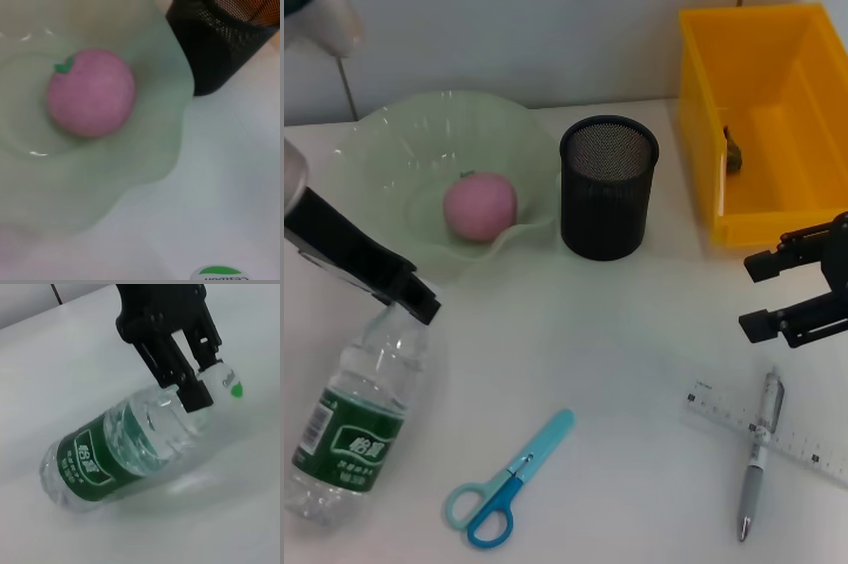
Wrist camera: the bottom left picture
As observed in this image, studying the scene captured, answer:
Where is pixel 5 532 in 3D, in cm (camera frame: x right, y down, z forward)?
(-10.9, 8.8, 49.0)

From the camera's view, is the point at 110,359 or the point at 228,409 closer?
the point at 228,409

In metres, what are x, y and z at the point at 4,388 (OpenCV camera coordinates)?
(-0.158, -0.041, 0.690)

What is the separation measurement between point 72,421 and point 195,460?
160 millimetres

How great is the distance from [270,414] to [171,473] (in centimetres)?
10.4

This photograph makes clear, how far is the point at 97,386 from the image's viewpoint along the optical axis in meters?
0.630

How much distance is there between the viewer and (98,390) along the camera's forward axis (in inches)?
24.51

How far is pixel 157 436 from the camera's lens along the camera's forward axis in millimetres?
389

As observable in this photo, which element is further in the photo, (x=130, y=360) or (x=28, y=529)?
(x=130, y=360)

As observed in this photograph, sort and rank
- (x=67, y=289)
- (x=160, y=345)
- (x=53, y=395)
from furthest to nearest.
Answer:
1. (x=67, y=289)
2. (x=53, y=395)
3. (x=160, y=345)

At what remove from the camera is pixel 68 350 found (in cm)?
71.8

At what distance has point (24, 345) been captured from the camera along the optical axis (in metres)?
0.772

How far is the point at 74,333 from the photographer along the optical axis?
2.471ft

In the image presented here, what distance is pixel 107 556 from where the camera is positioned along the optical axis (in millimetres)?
432

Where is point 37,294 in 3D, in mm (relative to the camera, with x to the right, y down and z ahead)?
(-147, -187, 844)

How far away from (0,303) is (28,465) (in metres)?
0.363

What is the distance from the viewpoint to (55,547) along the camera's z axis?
0.457 meters

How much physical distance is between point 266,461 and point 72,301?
0.480 m

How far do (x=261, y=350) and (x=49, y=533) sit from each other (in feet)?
0.921

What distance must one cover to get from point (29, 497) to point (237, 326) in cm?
29.8

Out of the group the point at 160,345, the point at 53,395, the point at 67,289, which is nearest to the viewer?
the point at 160,345

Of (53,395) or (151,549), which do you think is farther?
(53,395)

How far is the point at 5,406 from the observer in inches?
25.84
